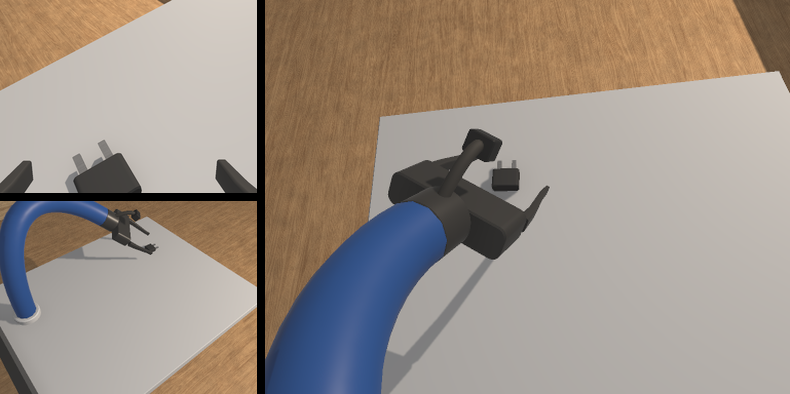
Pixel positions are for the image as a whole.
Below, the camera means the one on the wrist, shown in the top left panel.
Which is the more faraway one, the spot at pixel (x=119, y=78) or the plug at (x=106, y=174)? The spot at pixel (x=119, y=78).
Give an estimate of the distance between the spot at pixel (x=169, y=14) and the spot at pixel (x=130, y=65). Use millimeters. 99 millimeters.
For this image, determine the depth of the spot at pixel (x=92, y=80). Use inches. 9.7 inches.
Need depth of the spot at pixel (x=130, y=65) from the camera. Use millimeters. 252 millimeters.
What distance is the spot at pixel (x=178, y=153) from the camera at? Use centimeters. 18.7 centimeters.
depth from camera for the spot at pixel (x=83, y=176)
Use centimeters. 16.6 centimeters.
